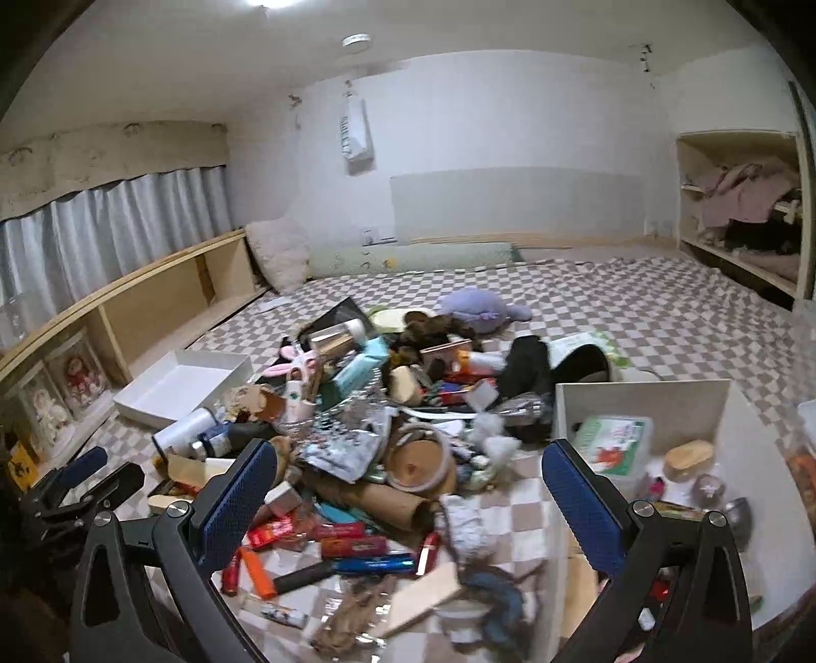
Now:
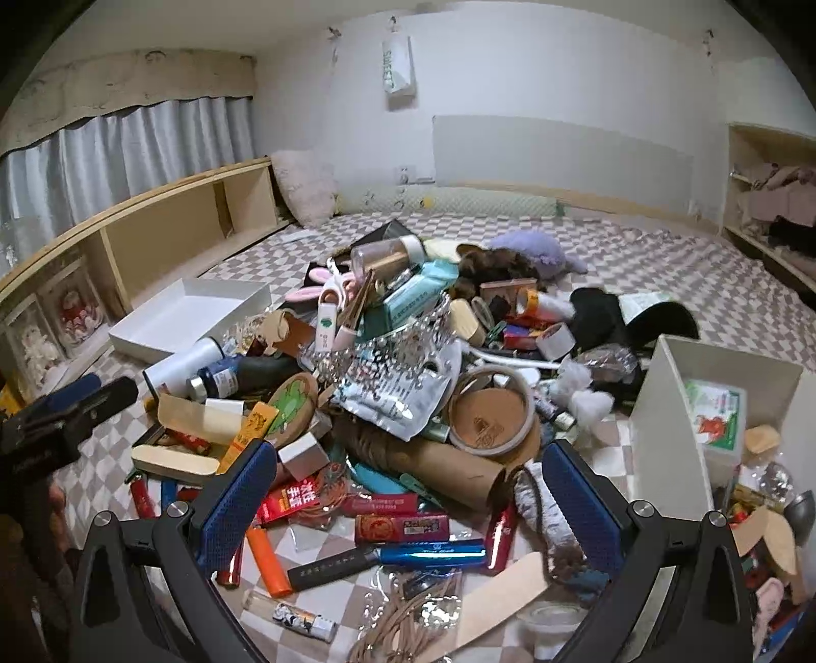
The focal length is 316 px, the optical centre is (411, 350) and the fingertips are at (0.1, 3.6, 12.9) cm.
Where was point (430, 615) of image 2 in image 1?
[369, 607]
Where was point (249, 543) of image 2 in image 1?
[244, 562]
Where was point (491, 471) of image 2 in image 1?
[413, 503]
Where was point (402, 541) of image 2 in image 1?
[352, 556]
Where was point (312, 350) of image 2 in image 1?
[284, 418]
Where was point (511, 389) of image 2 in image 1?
[433, 440]
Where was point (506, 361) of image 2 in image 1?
[436, 416]
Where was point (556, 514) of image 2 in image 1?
[460, 533]
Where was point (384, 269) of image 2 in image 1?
[334, 351]
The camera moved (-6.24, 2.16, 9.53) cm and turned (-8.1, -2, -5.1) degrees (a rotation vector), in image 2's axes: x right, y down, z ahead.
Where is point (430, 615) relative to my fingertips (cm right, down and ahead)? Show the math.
In image 1: (369, 607)
Lens distortion: too large to triangulate
Depth ≈ 15.7 cm
Right of the camera ≈ 1.3 cm
Down from the camera ≈ 17.9 cm
Offset = (right, down, depth) − fingertips = (1.3, 17.9, 15.7) − (0.1, 3.6, 12.9) = (1.2, 14.3, 2.8) cm
Between the fingers? no
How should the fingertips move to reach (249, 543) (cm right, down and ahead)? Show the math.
In image 1: (244, 562)
Lens distortion: too large to triangulate
Depth ≈ 21.1 cm
Right of the camera ≈ -14.2 cm
Down from the camera ≈ 16.9 cm
Offset = (right, down, depth) − fingertips = (-14.2, 16.9, 21.1) − (0.1, 3.6, 12.9) = (-14.3, 13.3, 8.2) cm
Between the fingers? no
